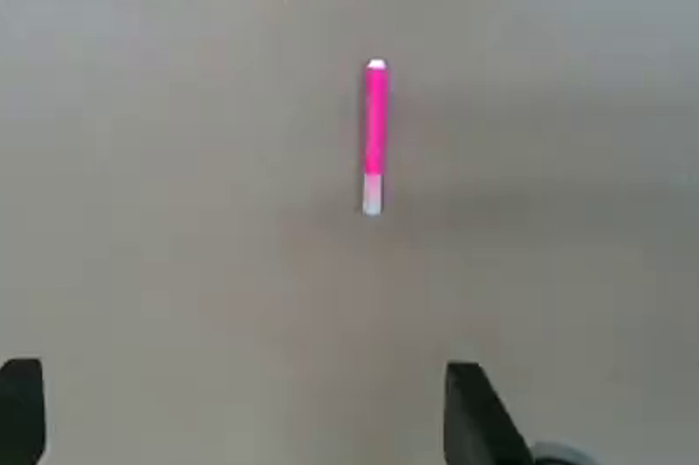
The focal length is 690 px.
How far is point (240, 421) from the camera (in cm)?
63.9
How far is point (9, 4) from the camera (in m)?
0.57
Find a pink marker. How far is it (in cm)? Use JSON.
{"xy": [374, 136], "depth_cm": 58.3}
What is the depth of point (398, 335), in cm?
62.4
